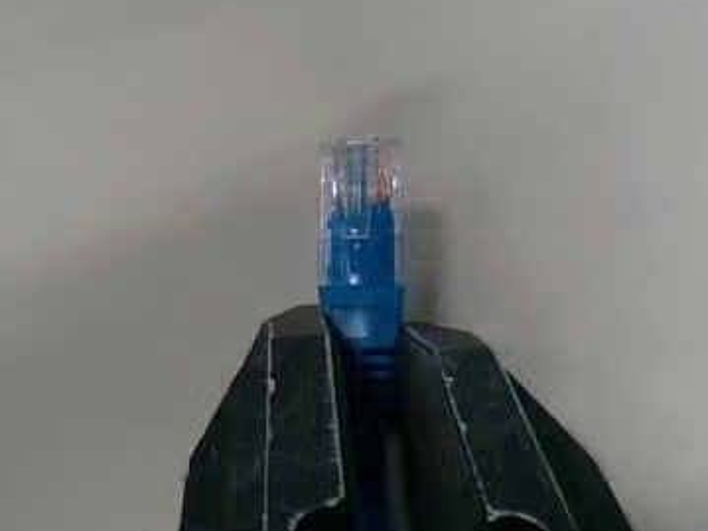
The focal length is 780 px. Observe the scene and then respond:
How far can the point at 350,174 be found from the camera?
11.3 centimetres

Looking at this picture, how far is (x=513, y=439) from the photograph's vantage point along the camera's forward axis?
7.3 centimetres

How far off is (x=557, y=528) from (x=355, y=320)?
0.048m

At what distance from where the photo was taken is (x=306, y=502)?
6.2 centimetres

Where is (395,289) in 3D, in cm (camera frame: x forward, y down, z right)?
(10.8, 0.3, 0.6)

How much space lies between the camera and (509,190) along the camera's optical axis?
4.53 inches

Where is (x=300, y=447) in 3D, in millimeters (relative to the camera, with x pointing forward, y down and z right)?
(68, 16, -5)

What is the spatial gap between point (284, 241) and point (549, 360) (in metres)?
0.038

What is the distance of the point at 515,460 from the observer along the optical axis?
69mm

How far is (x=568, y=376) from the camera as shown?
99 mm

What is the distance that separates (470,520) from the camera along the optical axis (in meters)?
0.063

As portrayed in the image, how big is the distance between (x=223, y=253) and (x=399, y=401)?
3.1cm

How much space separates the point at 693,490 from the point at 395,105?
6.8cm

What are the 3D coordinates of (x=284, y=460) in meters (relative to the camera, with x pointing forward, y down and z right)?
(0.066, 0.017, -0.006)

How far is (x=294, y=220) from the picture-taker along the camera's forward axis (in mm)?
110

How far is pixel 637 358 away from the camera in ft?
0.340
